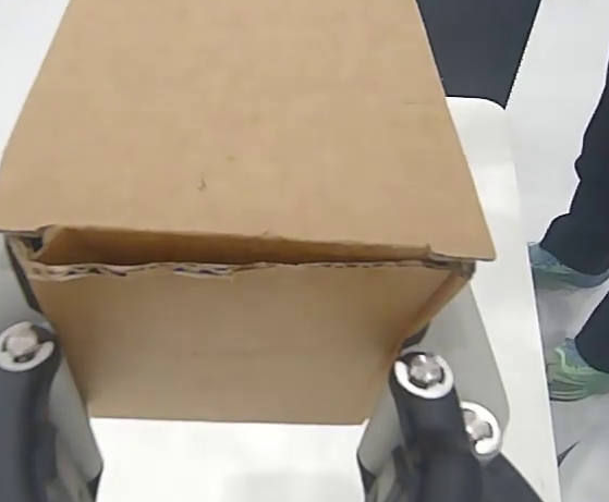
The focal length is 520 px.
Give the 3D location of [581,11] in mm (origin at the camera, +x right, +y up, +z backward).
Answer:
(1084, 941, -2142)

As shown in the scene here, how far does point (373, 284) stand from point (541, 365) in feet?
1.286

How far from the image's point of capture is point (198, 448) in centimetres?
38.7

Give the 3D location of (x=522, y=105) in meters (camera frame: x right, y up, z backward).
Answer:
(0.697, 0.471, -1.762)

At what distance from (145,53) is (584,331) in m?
1.137

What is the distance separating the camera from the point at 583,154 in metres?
0.977

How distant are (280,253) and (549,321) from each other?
4.231 ft

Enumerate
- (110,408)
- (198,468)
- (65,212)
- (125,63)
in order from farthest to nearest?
(198,468), (110,408), (125,63), (65,212)

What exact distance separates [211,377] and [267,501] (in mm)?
289

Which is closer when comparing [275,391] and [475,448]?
[475,448]

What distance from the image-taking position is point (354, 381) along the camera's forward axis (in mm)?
123

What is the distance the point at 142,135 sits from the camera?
9.1cm

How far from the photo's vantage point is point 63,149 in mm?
86

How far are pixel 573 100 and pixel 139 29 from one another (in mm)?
1934

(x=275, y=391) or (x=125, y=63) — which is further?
(x=275, y=391)

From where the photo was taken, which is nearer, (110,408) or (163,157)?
(163,157)

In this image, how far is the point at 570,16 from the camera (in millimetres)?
2115

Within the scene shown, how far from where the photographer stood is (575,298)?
1280 mm

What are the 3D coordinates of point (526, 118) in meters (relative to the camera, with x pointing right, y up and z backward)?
(0.692, 0.417, -1.719)

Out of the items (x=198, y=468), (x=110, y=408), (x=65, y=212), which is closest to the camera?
(x=65, y=212)

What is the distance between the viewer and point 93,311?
3.58 inches

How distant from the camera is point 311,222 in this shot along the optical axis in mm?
85

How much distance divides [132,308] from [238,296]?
0.019 metres
